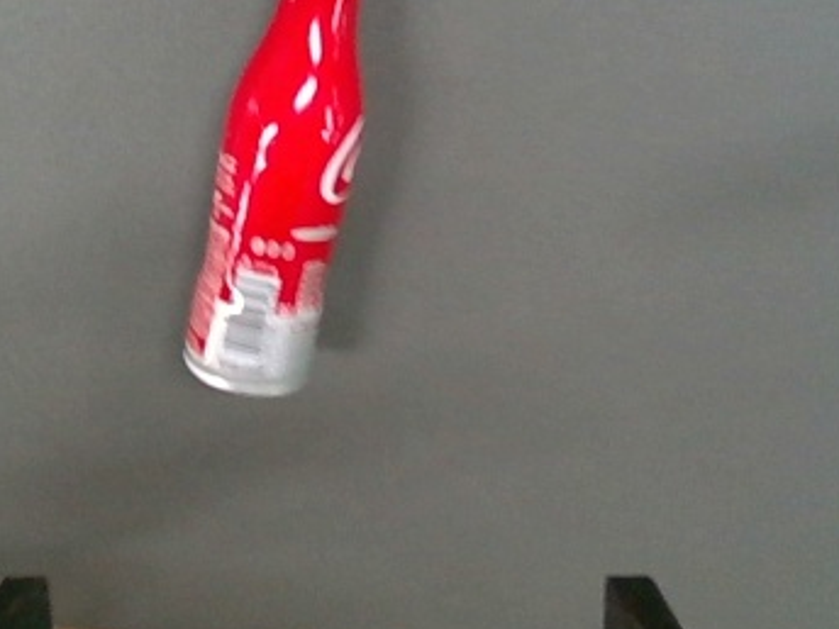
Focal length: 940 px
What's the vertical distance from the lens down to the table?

The camera is at 0.385 m.

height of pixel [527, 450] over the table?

It's 0.000 m up.

